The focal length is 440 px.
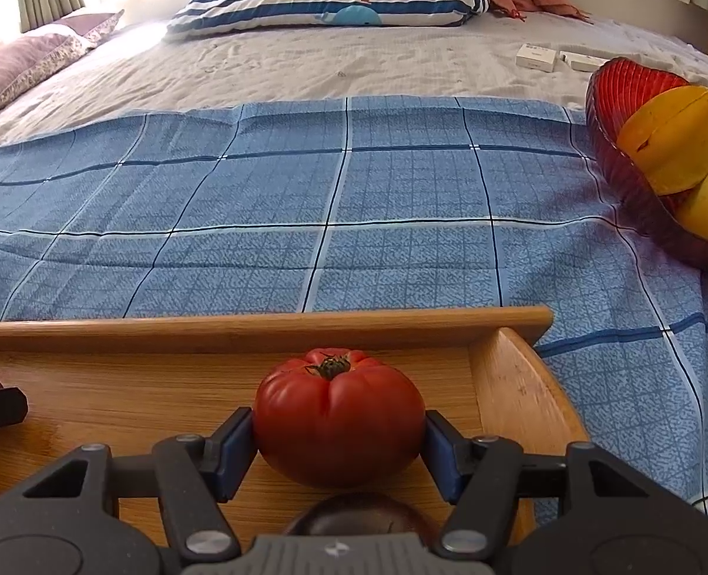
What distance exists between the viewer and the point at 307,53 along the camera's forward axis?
2.082 ft

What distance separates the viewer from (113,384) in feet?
0.65

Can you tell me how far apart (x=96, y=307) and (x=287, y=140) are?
22.0 cm

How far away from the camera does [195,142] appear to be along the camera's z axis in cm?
38.6

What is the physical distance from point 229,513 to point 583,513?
0.469 feet

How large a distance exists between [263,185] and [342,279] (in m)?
0.12

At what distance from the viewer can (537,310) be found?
20.3 cm

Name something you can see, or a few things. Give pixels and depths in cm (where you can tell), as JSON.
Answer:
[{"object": "dark fruit", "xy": [353, 515], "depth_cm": 11.7}, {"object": "blue checked cloth", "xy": [285, 201], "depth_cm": 30.9}, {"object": "red glass bowl", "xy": [632, 90]}, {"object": "ribbed red tomato", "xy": [338, 416], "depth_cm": 11.6}, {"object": "yellow starfruit", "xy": [679, 140], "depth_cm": 25.7}]

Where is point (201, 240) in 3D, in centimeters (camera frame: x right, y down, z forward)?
(-10.3, -3.3, 28.4)

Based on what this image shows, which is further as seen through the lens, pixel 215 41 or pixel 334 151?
pixel 215 41

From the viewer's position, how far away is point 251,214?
29.9 centimetres

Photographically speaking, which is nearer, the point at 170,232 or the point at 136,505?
the point at 136,505

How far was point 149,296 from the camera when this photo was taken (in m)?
0.25

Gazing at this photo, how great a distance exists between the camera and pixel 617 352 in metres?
0.20

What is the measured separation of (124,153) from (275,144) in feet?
0.54

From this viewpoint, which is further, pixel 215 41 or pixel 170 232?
pixel 215 41

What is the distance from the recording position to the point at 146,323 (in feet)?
0.68

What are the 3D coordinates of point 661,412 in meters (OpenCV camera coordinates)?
(0.158, 0.061, 0.177)
